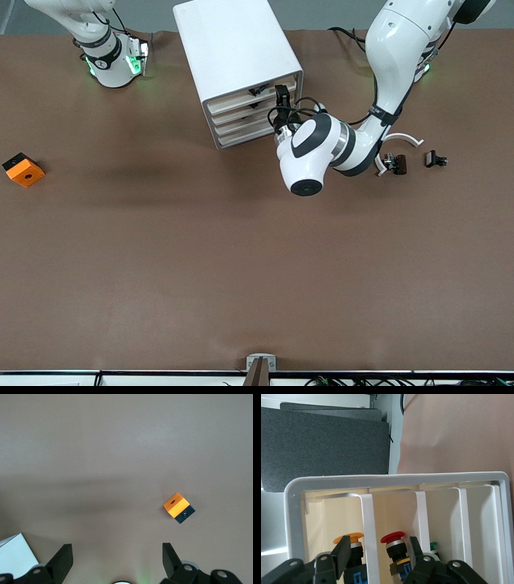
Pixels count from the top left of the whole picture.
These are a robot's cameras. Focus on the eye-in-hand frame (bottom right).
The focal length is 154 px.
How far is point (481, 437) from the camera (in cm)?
27.5
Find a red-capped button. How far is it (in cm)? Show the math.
Pixel: (393, 538)
Edges: (381, 541), (404, 533)
Size in pixels = √((404 − 381)² + (541 − 533)²) = 24 px
True size ≈ 3.8 cm
Depth = focal length × true size / size in pixels = 154 × 3.8 / 24 = 24.4 cm
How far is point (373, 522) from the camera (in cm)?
15.9
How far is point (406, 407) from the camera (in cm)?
54.4
